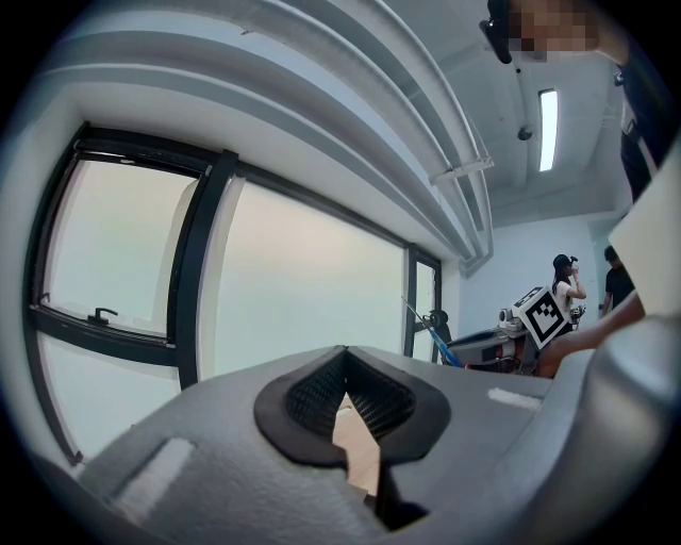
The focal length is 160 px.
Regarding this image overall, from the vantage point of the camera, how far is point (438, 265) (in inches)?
82.09

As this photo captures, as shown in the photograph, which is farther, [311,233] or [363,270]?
[363,270]

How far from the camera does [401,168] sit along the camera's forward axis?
91.6 cm

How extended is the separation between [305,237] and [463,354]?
88.0 centimetres

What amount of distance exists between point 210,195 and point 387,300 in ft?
4.574

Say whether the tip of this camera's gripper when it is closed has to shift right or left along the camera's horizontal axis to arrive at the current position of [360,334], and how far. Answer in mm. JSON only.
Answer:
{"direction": "right", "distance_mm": 123}

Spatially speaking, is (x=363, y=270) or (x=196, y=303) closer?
(x=196, y=303)

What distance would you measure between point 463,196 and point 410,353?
1.479m

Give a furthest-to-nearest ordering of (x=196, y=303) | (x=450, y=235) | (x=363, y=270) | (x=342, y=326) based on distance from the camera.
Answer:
(x=450, y=235) → (x=363, y=270) → (x=342, y=326) → (x=196, y=303)

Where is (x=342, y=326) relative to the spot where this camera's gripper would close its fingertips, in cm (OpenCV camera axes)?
(-0.9, 32.1, 91.3)

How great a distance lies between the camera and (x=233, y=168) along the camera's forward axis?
58.6cm

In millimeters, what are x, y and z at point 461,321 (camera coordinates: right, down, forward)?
(1673, 739, 1898)

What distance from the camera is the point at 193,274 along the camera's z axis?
1.539 ft

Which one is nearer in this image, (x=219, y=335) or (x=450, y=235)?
(x=219, y=335)

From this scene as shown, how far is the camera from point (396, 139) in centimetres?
70.2

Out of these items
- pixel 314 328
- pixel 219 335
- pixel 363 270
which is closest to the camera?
pixel 219 335

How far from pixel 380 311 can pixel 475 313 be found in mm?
2253

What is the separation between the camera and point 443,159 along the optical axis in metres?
0.747

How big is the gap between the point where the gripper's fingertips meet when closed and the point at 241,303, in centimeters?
74.0

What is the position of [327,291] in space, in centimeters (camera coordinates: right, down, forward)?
(-9.2, 13.3, 97.5)

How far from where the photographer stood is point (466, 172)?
74.1cm

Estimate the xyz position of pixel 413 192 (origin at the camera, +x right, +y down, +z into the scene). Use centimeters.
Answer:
(54.1, -59.0, 109.5)

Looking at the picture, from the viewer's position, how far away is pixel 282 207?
832 millimetres

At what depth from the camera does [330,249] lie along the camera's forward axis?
101.9cm

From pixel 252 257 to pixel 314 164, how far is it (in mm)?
528

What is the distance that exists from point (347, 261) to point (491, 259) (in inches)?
111.06

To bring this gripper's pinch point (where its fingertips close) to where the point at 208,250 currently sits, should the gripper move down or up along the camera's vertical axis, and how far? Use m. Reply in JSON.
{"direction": "up", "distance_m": 0.131}
